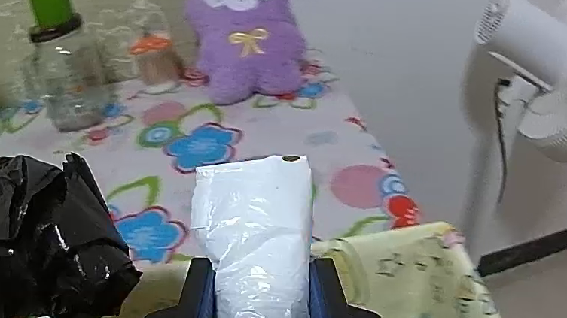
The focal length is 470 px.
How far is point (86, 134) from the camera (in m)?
0.560
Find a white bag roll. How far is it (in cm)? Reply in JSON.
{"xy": [253, 210], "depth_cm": 11.9}
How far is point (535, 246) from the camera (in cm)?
109.9
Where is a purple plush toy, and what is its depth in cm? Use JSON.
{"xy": [240, 13], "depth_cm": 54.9}
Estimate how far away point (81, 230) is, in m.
0.113
